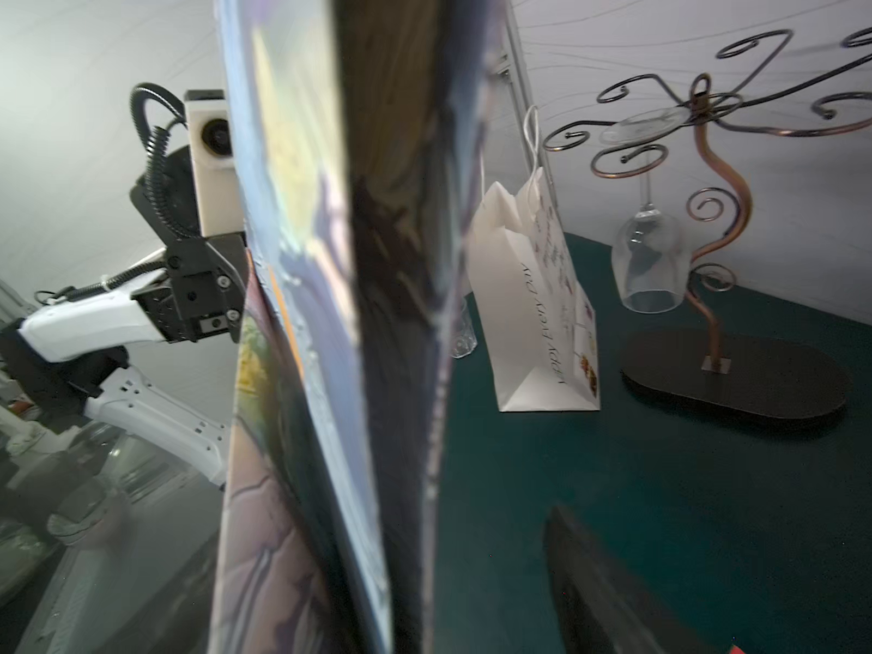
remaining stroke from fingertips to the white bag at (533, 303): 37.8 centimeters
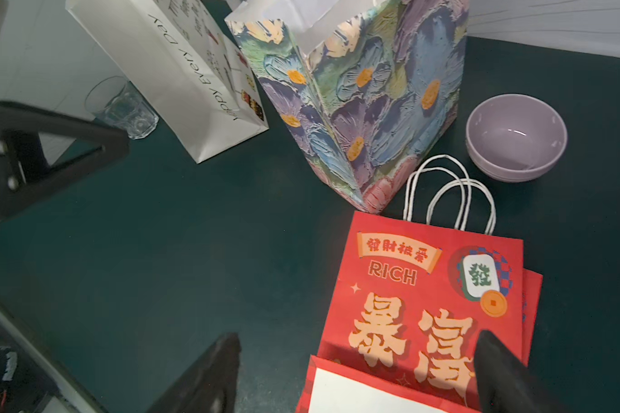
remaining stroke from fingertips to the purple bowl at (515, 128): 35.6 centimeters
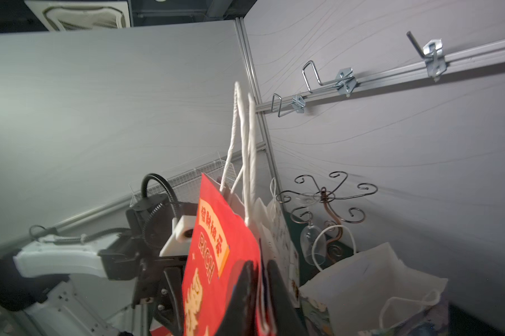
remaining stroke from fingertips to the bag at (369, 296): 17.2 centimeters
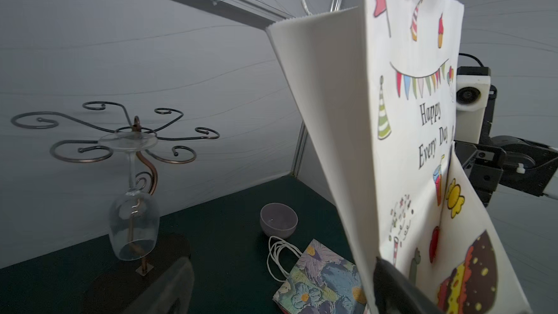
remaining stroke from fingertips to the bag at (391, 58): 4.5 centimeters
